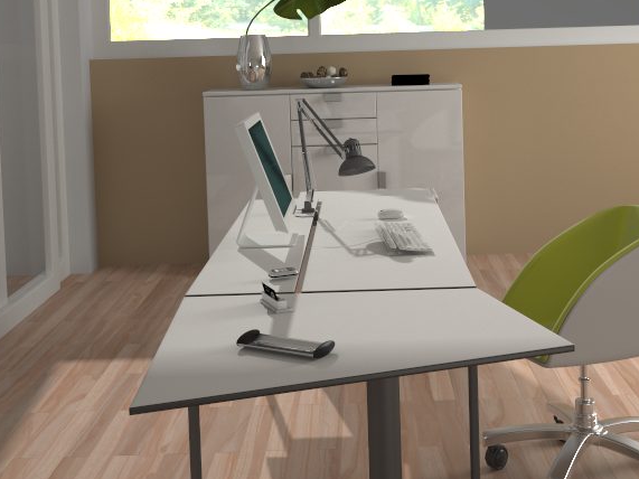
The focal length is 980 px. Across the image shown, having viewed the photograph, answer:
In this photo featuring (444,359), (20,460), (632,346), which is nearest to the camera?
(444,359)

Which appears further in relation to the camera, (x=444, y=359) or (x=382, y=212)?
(x=382, y=212)

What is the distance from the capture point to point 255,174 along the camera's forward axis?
3.16 meters

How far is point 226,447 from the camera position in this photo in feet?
11.6

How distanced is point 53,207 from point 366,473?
3067 millimetres

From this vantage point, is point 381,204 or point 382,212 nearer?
point 382,212

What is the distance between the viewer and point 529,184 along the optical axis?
6162 mm

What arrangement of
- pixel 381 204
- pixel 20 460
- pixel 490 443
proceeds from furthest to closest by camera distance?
pixel 381 204
pixel 20 460
pixel 490 443

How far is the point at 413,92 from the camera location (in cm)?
570

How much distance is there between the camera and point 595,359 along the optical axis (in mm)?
2913

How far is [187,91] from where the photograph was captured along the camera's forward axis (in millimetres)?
6130

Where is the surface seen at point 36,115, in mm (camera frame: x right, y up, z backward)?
(-1551, 679, -5430)

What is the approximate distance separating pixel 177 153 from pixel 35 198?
3.47ft

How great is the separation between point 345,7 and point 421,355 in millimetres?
4268

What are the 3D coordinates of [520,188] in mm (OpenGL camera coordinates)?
(1267, 318, -6172)

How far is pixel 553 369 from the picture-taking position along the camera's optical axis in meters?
4.14

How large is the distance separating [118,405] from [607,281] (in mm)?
2008

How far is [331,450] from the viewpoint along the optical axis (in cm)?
347

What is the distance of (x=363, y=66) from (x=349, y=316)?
377 centimetres

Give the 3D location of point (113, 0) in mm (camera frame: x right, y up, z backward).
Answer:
(-1307, 1505, -6142)

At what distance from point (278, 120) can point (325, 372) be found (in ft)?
12.5

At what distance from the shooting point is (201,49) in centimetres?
617

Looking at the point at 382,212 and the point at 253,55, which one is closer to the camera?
the point at 382,212
